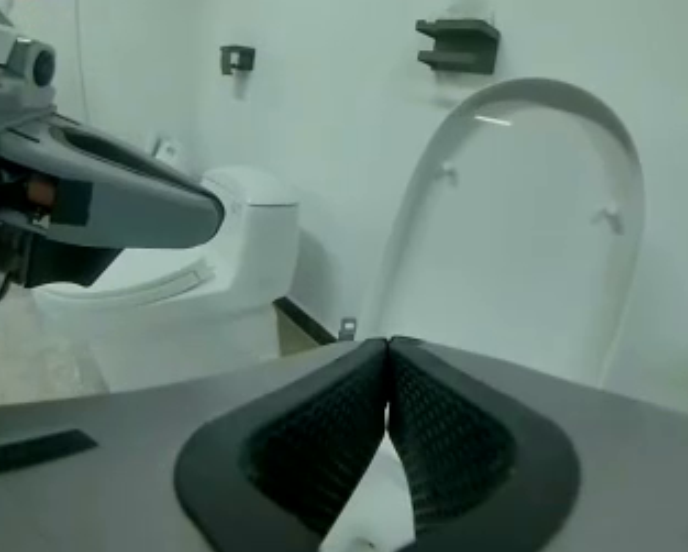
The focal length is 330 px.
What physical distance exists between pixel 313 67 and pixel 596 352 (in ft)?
3.655

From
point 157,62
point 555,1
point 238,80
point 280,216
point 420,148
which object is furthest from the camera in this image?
point 157,62

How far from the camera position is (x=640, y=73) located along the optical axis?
357 millimetres

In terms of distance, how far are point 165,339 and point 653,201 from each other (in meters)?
1.190

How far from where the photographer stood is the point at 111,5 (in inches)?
57.95

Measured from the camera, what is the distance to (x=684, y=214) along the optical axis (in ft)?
1.284

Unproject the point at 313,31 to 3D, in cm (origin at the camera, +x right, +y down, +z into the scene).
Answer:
(-13.3, -81.8, 93.0)

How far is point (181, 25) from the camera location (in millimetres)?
1784

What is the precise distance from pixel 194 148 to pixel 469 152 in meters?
2.059

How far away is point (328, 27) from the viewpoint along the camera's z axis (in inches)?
34.26

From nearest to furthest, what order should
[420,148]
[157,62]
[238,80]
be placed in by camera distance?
[420,148] < [238,80] < [157,62]

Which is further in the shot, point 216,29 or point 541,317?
point 216,29

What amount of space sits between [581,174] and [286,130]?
1074 millimetres

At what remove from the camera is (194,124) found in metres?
1.981

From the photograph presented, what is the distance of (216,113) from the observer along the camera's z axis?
166.1 cm

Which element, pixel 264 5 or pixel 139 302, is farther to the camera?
pixel 264 5

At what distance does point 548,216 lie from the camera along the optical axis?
42.3 cm

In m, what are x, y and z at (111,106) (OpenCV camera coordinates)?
(-1.601, -0.992, 1.811)

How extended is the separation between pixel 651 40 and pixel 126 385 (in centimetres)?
153.0

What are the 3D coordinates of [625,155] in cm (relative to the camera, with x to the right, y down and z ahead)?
(37.4, -13.6, 32.6)

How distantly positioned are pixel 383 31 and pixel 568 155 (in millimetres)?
646

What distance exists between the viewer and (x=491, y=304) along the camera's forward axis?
1.691 feet

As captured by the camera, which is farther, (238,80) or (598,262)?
(238,80)
